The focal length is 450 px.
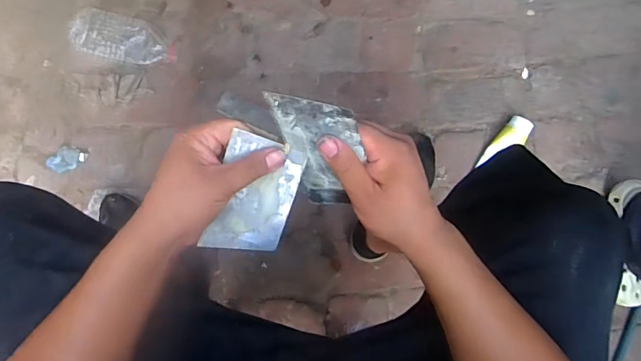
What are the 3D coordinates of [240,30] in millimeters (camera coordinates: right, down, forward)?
(-167, -315, 955)

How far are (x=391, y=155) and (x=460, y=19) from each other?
0.754m

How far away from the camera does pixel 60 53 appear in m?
0.917

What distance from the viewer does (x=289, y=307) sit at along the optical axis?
954 mm

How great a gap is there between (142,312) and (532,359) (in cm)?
34.0

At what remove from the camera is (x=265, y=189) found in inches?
17.24

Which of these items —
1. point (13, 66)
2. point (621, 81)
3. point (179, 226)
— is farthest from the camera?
point (621, 81)

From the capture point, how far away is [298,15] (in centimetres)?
97.2

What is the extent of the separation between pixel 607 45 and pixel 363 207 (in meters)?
0.968

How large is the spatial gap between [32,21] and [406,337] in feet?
3.057

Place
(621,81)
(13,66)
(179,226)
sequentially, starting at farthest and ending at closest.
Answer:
(621,81) → (13,66) → (179,226)

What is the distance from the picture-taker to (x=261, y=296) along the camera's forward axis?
950 mm

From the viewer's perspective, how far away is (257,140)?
1.408ft

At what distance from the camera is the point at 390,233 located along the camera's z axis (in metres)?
0.408

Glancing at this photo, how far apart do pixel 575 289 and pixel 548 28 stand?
0.835 meters

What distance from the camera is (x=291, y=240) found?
943 millimetres

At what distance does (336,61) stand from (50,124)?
0.596m

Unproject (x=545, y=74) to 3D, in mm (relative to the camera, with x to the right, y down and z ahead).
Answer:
(509, -239, 1028)

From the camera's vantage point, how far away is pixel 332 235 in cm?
95.1

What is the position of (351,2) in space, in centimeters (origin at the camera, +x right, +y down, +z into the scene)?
(6.6, -38.5, 98.6)

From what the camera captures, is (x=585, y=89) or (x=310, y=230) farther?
(x=585, y=89)

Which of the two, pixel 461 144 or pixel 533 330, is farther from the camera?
pixel 461 144
